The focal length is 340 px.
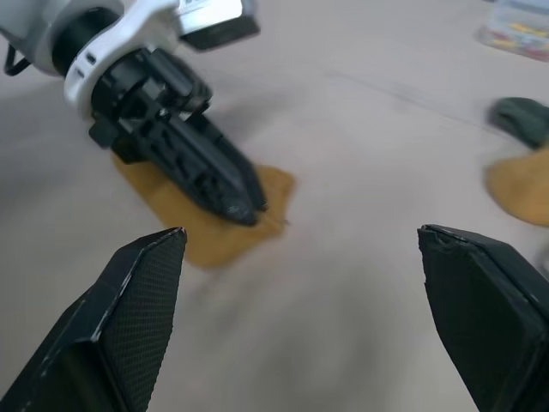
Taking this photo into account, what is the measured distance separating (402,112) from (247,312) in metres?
0.242

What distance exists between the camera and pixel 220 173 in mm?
174

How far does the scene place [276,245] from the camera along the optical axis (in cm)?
19.8

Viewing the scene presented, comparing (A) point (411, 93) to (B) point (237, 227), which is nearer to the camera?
(B) point (237, 227)

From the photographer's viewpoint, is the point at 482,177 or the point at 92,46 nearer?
the point at 92,46

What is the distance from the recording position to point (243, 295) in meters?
0.175

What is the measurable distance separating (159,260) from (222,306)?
9.7 centimetres

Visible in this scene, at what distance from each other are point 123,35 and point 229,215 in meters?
0.105

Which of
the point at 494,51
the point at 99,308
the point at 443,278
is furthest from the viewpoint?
the point at 494,51

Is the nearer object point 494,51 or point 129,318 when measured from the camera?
point 129,318

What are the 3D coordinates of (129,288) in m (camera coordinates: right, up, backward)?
(-0.027, -0.016, -0.066)

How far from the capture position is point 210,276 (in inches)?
7.17

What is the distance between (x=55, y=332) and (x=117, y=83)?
14.9 centimetres

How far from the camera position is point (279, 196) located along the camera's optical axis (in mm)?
225

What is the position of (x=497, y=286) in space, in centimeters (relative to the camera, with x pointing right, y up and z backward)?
(4.3, -1.5, -6.4)

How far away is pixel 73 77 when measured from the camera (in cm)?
17.5

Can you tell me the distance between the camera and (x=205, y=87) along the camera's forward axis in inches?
7.71

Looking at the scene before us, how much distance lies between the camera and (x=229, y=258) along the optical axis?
187 millimetres

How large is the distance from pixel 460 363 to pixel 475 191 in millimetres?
209

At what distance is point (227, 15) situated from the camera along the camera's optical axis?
0.562 feet

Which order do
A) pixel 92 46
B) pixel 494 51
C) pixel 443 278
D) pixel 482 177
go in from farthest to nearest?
pixel 494 51 > pixel 482 177 > pixel 92 46 > pixel 443 278

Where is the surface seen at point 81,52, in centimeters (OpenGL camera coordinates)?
(-9.6, 7.8, -17.1)

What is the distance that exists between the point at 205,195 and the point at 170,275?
9.5 cm
